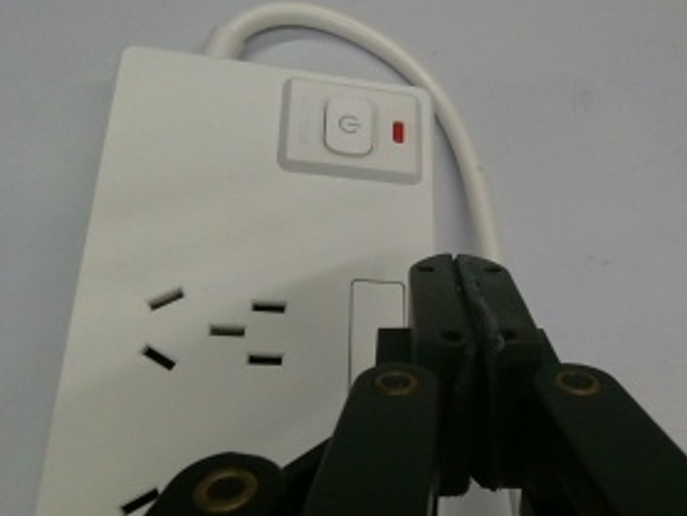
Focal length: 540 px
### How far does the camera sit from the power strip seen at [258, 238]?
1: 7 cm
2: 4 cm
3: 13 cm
3

